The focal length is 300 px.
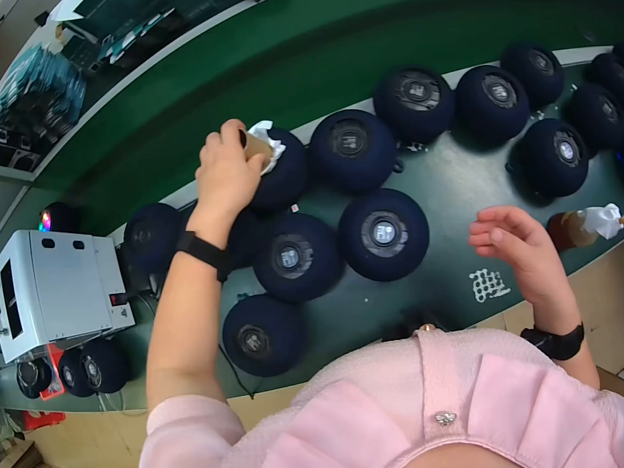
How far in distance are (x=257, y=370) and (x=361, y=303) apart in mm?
202

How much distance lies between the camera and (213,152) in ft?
1.14

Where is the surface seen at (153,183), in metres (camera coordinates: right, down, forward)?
(-0.379, -0.126, 0.652)

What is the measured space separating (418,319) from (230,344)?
11.20 inches

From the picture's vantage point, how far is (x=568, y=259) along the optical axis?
0.38 metres

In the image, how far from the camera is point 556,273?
23.2 centimetres

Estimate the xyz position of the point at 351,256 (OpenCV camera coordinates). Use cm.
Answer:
(5.5, 3.2, 42.3)

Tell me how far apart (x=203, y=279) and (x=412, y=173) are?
37.2 cm

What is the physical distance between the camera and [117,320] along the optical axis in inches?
20.59

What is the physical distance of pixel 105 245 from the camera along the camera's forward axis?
569 mm

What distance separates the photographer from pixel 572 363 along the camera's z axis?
0.22 metres

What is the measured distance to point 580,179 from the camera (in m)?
0.37

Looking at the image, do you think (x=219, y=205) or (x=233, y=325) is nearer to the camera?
(x=219, y=205)

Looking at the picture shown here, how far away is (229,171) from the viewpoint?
1.085 ft

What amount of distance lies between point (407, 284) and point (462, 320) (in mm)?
115

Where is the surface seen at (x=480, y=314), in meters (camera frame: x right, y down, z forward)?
(0.288, 0.132, 0.445)

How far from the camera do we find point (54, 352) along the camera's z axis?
57.1 centimetres

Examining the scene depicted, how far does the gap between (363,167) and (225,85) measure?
38.6 cm

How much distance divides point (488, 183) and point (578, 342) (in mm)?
314
